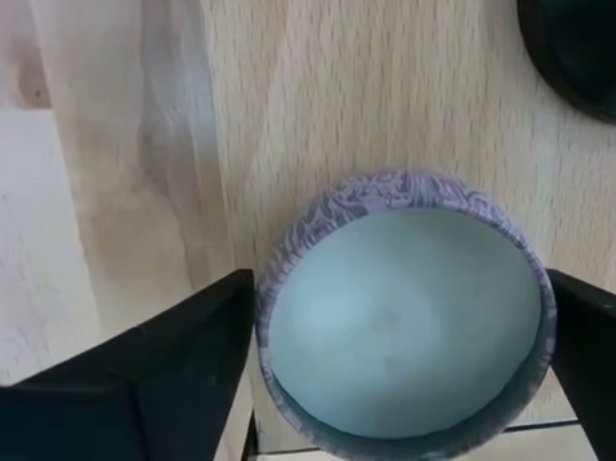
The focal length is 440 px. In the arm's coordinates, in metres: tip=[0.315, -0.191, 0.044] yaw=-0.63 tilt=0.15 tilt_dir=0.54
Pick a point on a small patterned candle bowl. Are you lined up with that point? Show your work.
Small patterned candle bowl: at (397, 313)
Going straight down, the gripper lands at: (405, 294)
Gap right in the picture ~ -0.004 m
Gap up in the picture ~ 0.000 m
Picture right, in the arm's axes = (cos(yaw), sin(yaw)) = (cos(-0.63), sin(-0.63)) = (0.808, -0.589)
Picture up, in the arm's axes = (-sin(yaw), cos(yaw)) = (0.589, 0.808)
Move = gap right * picture right + gap up * picture up = -0.004 * (0.808, -0.589) + 0.000 * (0.589, 0.808) = (-0.003, 0.002) m
Goal = tip + move = (0.315, -0.191) + (-0.003, 0.002) = (0.312, -0.189) m
Length of the move = sqrt((-0.003)**2 + 0.002**2) = 0.004 m
Lined up (within 0.02 m)? 0.004 < 0.02, so yes
